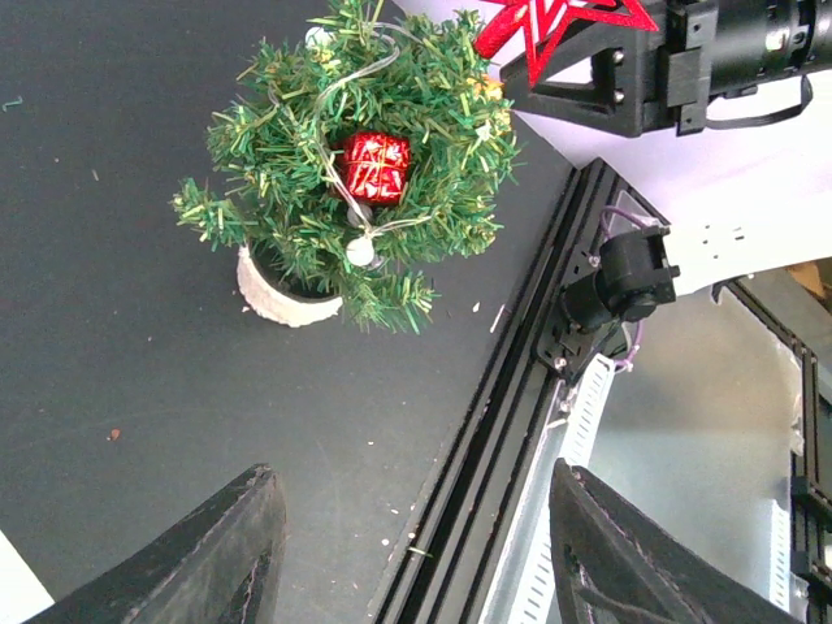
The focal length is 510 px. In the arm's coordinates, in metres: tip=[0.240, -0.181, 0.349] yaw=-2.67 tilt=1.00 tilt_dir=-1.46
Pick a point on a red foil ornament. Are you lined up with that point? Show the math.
Red foil ornament: pixel (377, 156)
Spot straight below the gripper: (199, 544)
Offset right in the picture ≈ 0.028 m
Offset up in the picture ≈ 0.181 m
Picture right, in the arm's axes = (cos(yaw), sin(yaw)) = (cos(-2.67), sin(-2.67)) = (-0.891, -0.454)
Picture up, in the arm's axes = (-sin(yaw), cos(yaw)) = (0.454, -0.891)
Move = offset right × picture right + offset up × picture up = 0.028 × (-0.891, -0.454) + 0.181 × (0.454, -0.891) = (0.057, -0.174) m
Goal = tip + move = (0.240, -0.181) + (0.057, -0.174) = (0.297, -0.355) m
Distance to move = √(0.057² + (-0.174)²) = 0.183 m
Lined up (within 0.02 m)? 0.183 ≥ 0.02, so no
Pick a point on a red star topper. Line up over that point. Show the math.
Red star topper: pixel (501, 22)
Spot straight below the gripper: (199, 544)
Offset right in the picture ≈ 0.054 m
Offset up in the picture ≈ 0.210 m
Picture right, in the arm's axes = (cos(yaw), sin(yaw)) = (cos(-2.67), sin(-2.67)) = (-0.891, -0.454)
Picture up, in the arm's axes = (-sin(yaw), cos(yaw)) = (0.454, -0.891)
Move = offset right × picture right + offset up × picture up = 0.054 × (-0.891, -0.454) + 0.210 × (0.454, -0.891) = (0.047, -0.212) m
Goal = tip + move = (0.240, -0.181) + (0.047, -0.212) = (0.287, -0.393) m
Distance to move = √(0.047² + (-0.212)²) = 0.217 m
Lined up to begin with (within 0.02 m)? 0.217 ≥ 0.02, so no
